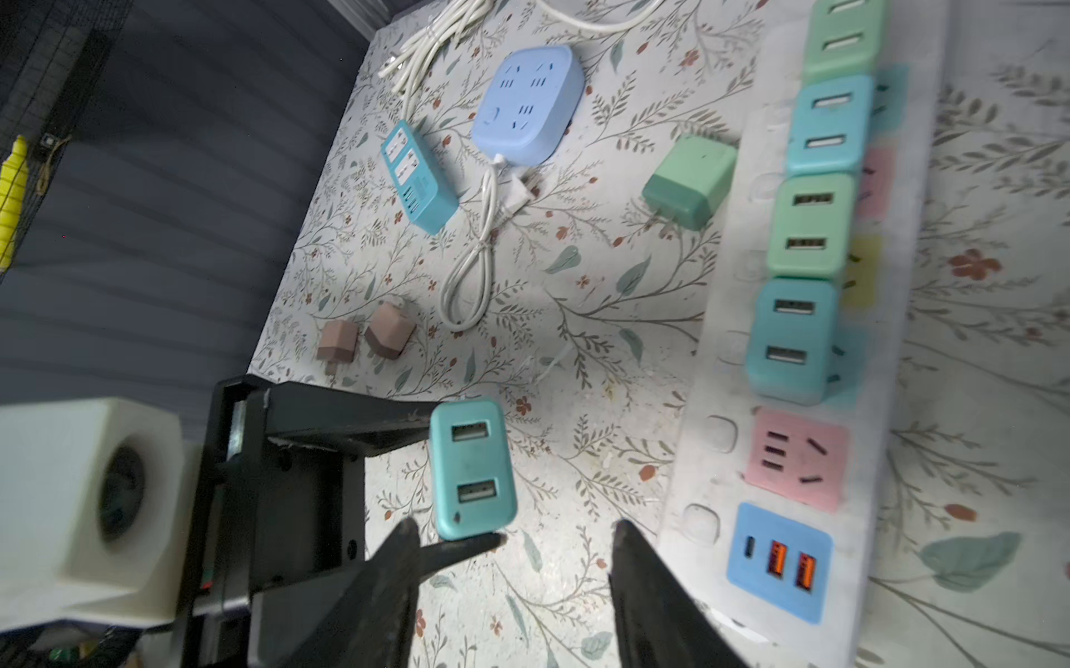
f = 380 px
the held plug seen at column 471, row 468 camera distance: 12 centimetres
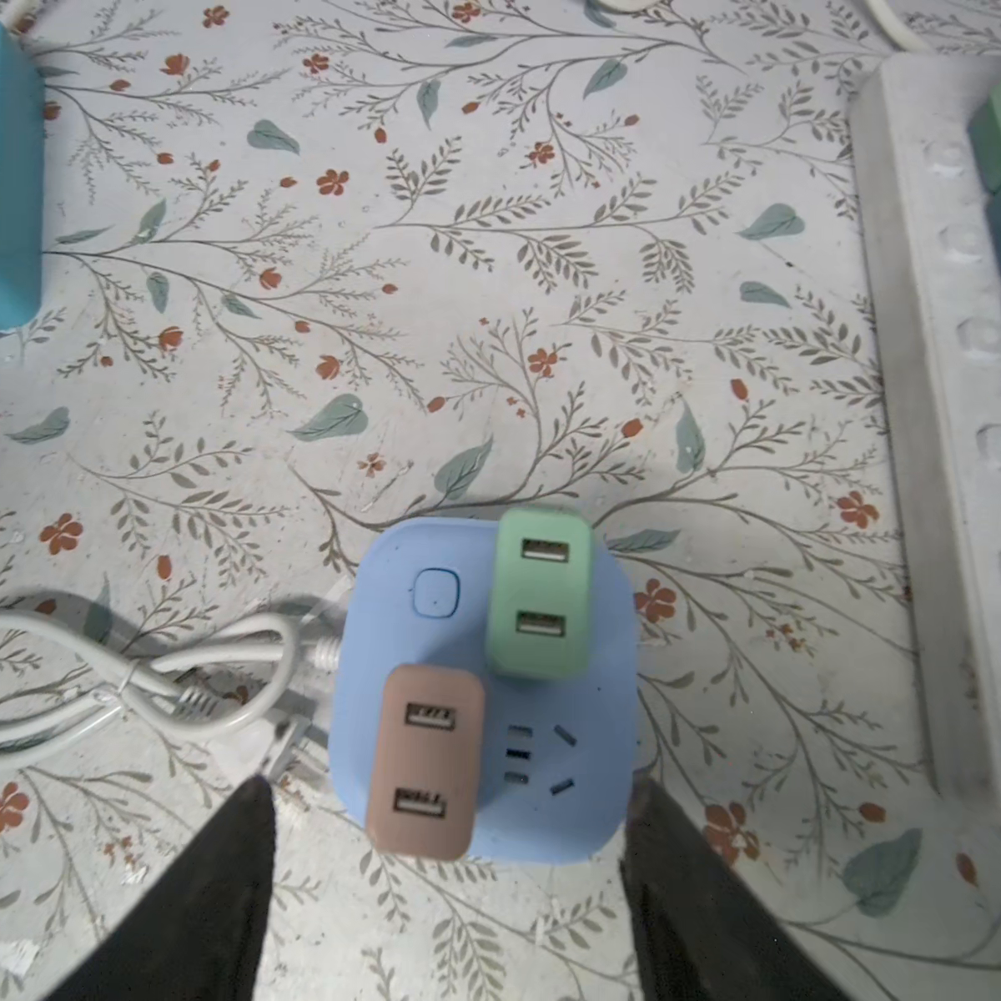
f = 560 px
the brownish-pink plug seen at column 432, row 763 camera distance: 13 centimetres
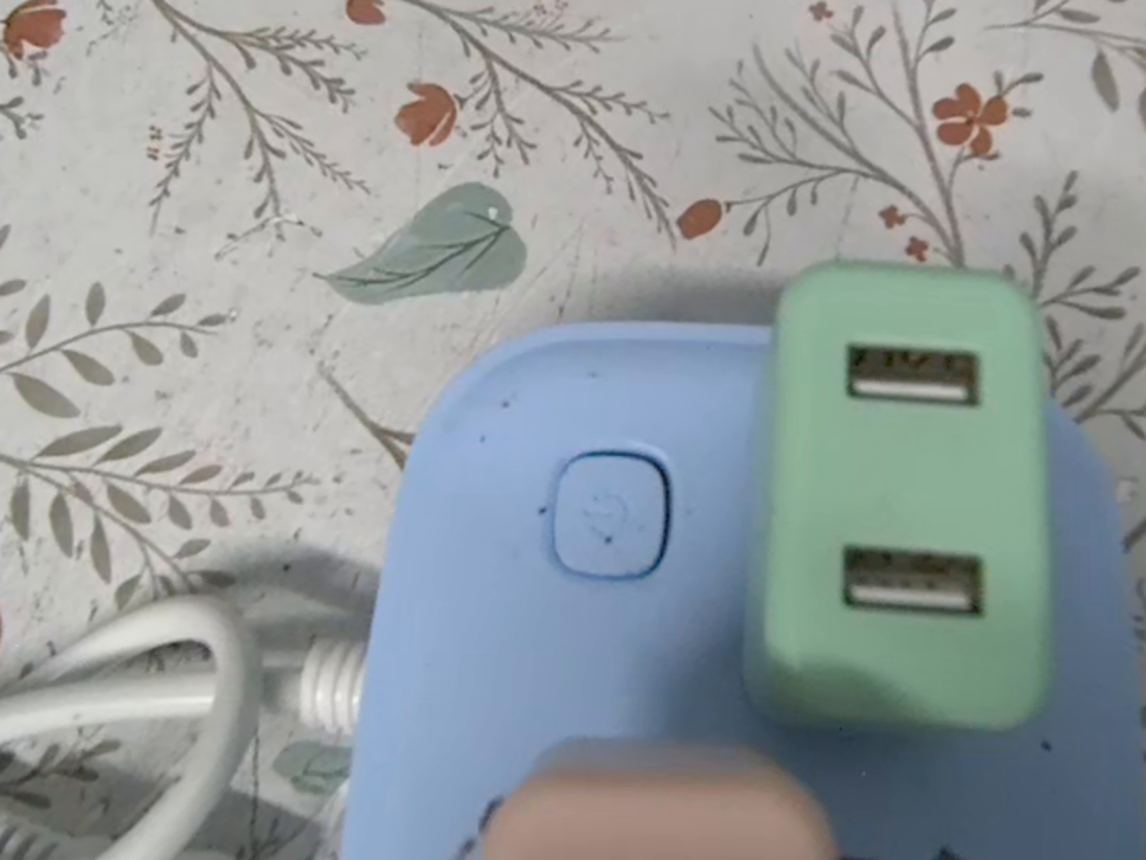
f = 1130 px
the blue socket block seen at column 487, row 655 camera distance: 15 centimetres
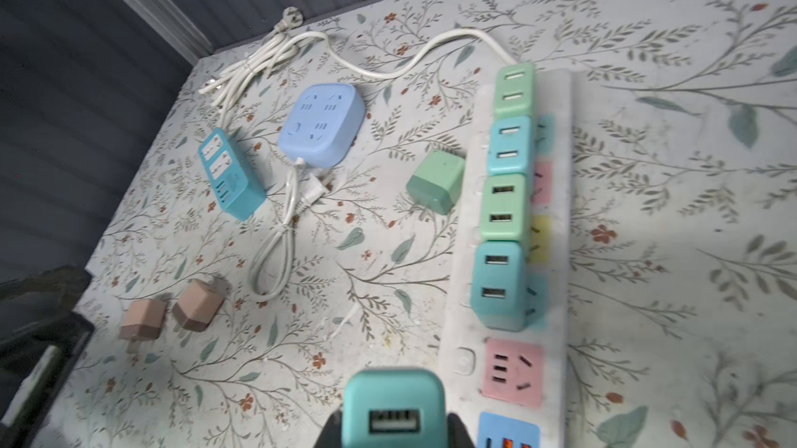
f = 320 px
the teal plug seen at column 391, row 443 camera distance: 7 centimetres
